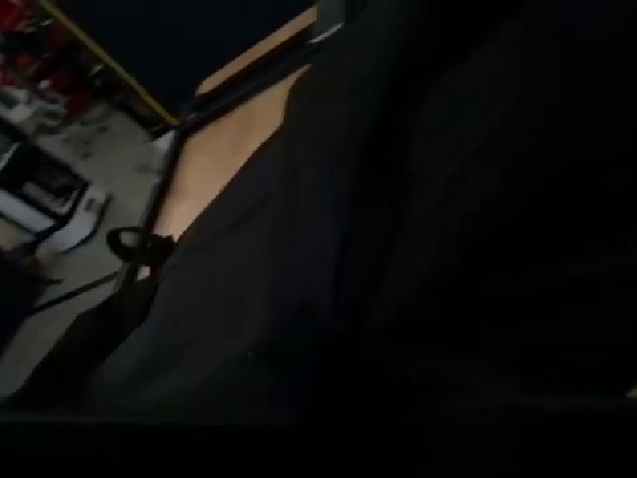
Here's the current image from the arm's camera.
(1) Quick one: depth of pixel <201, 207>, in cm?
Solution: Pixel <201, 207> sits 57.7 cm from the camera.
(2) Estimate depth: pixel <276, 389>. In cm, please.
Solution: The estimated depth of pixel <276, 389> from the camera is 6.1 cm.
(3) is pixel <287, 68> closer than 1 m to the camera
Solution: Yes
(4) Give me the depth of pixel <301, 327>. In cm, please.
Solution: Relative to the camera, pixel <301, 327> sits at a depth of 8.5 cm.
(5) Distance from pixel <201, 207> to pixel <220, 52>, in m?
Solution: distance from pixel <220, 52> to pixel <201, 207> is roughly 0.965 m
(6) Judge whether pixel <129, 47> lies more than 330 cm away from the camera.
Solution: No
